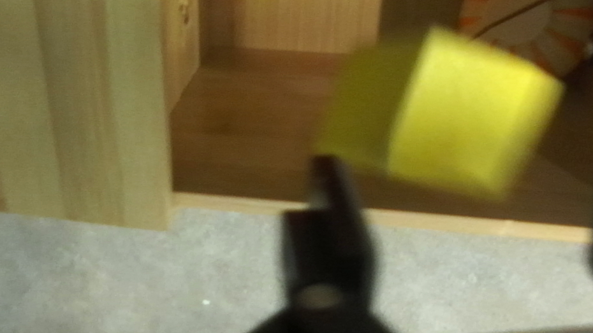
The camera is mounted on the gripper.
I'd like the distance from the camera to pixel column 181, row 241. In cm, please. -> 43.3 centimeters
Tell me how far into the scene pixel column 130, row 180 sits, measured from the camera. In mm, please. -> 224 millimeters
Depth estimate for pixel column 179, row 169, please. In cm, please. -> 24.1 centimeters
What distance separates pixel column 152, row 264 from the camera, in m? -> 0.447 meters
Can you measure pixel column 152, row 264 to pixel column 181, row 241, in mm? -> 31 millimeters
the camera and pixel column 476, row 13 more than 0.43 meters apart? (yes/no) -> no
